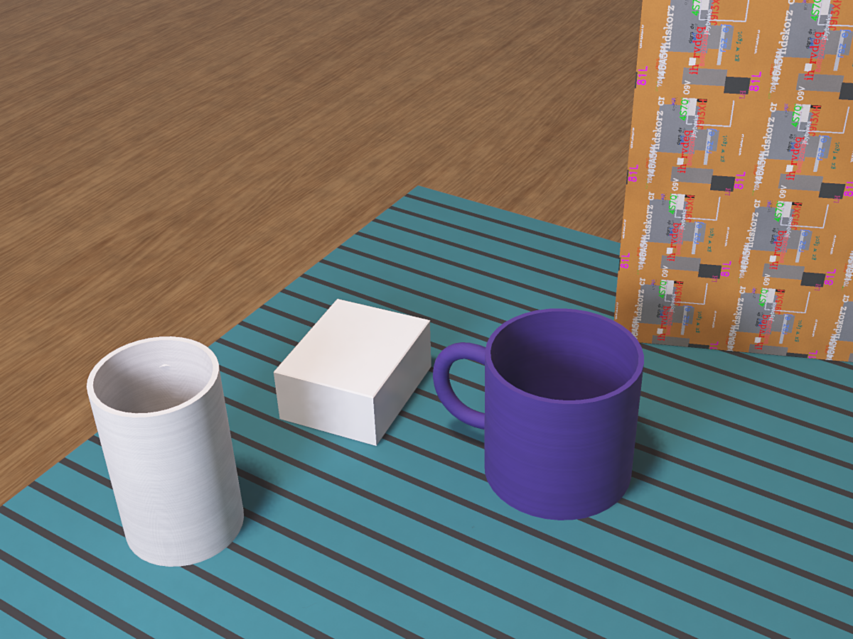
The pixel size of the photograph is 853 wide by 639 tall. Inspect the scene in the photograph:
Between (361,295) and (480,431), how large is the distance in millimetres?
176

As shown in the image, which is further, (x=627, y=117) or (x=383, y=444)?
(x=627, y=117)

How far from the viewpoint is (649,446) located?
68.0 cm

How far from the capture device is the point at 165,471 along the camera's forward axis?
0.570m

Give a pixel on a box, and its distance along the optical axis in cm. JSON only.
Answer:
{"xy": [354, 370], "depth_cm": 68.5}

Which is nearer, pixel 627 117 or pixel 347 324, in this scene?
pixel 347 324

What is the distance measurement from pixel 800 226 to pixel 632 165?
112 mm

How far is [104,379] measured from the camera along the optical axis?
23.13 inches

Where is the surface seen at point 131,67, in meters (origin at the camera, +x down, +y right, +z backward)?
(-0.797, -0.931, -3.485)

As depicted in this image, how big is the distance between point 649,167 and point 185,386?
1.022ft

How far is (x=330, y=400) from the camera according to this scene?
26.77 inches

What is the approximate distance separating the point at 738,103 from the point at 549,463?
0.793 feet

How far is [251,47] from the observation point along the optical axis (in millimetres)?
3590

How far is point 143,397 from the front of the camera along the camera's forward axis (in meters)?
0.617

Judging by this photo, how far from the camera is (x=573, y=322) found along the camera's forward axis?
0.654 m

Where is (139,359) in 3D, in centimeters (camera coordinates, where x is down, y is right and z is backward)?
(2.2, -15.6, -60.3)

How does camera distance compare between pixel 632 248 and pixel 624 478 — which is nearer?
pixel 624 478

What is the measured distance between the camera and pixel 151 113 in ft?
10.487
